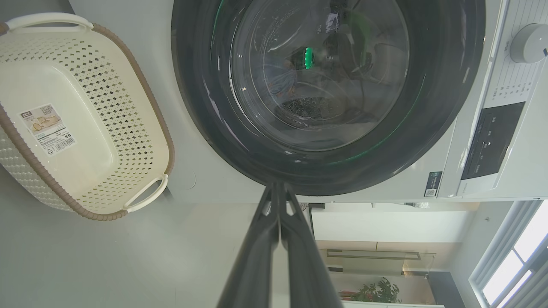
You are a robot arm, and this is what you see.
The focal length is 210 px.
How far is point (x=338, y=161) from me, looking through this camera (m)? 0.414 m from the camera.
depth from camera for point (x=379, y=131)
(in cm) It's about 38.0 cm away.
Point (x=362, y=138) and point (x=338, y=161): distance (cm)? Roughly 6.3 cm.
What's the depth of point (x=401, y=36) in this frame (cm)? Roughly 31.7 cm from the viewpoint.
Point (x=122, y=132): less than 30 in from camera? yep
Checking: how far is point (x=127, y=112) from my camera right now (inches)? Roughly 15.7 in.
